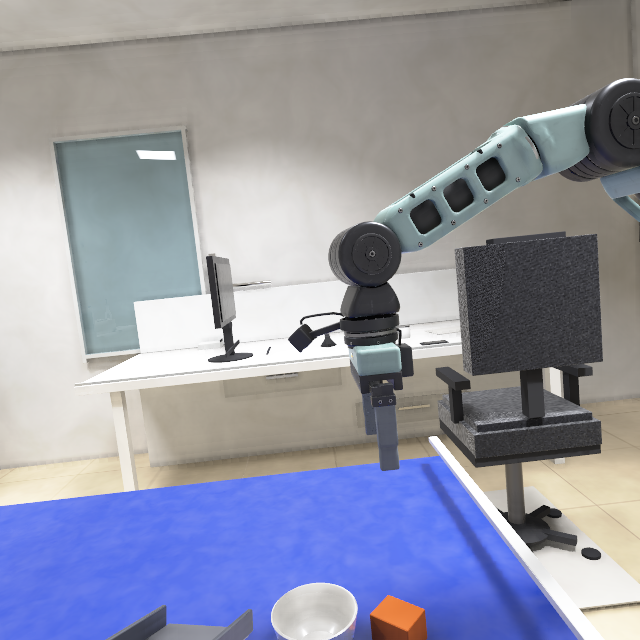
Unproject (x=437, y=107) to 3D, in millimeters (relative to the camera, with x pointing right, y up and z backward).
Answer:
(861, 1556, -3630)

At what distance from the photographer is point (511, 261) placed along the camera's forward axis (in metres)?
1.74

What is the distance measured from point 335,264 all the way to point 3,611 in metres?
0.75

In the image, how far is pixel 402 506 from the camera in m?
0.97

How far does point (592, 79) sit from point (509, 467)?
3.11m

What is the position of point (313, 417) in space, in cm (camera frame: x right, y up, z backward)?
(-4.6, -68.7, -349.2)

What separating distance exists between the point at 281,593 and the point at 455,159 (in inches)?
137.88

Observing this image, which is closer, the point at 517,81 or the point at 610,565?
the point at 610,565

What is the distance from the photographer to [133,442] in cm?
378.6

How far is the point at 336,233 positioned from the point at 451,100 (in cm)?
127.9

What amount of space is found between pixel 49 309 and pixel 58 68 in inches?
67.53

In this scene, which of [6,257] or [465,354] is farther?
[6,257]

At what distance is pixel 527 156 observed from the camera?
56.3 centimetres

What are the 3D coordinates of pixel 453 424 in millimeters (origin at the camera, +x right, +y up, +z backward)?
(564, -441, -2094)

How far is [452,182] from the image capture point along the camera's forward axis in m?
0.56

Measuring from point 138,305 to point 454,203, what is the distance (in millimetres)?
3390

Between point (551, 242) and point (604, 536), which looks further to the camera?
point (604, 536)

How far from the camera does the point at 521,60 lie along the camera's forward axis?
362.1cm

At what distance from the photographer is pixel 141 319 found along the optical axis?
11.904ft

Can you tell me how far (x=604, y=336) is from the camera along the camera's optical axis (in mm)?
3845

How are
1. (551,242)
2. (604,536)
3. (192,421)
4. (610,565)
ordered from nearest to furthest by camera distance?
(551,242) → (610,565) → (604,536) → (192,421)

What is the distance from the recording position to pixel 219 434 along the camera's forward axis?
3.48m

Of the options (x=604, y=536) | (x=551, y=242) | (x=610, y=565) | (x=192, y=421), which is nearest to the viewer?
(x=551, y=242)
